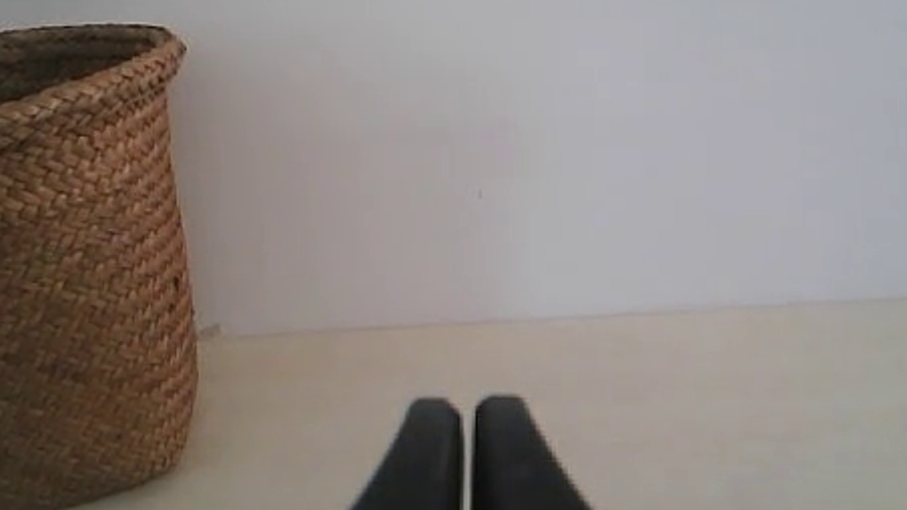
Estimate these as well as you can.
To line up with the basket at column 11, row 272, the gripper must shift left.
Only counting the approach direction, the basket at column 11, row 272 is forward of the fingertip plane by 0.336 m.
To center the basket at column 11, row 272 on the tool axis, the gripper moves 0.219 m left and 0.128 m down.
